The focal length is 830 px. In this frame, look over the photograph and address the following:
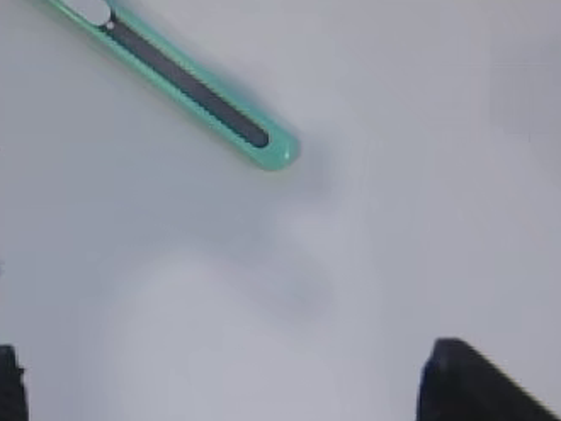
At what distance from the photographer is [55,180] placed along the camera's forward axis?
284 mm

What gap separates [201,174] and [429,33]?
95 mm

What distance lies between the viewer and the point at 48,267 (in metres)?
0.282

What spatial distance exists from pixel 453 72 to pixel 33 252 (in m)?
0.160

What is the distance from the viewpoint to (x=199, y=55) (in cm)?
29.1

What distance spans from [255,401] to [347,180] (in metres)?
0.083

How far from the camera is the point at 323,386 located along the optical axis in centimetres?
29.0

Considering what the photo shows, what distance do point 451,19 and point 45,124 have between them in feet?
0.486

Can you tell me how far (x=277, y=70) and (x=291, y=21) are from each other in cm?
1.8

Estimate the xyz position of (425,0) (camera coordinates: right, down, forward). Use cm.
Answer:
(5.1, -7.5, 30.0)

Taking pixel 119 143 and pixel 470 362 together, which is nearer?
pixel 470 362

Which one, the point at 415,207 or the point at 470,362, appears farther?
the point at 415,207

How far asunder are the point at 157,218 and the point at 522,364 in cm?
13.6

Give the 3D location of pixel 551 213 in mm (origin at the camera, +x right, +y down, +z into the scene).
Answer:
(95, 1, 301)

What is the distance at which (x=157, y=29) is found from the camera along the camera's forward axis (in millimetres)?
290

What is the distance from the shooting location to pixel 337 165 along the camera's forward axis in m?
0.294

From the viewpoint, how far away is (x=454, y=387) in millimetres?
104

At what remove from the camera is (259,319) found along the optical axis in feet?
0.947

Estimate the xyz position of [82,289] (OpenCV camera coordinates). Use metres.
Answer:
(-0.068, 0.027, 0.283)

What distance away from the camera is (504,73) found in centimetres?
30.1
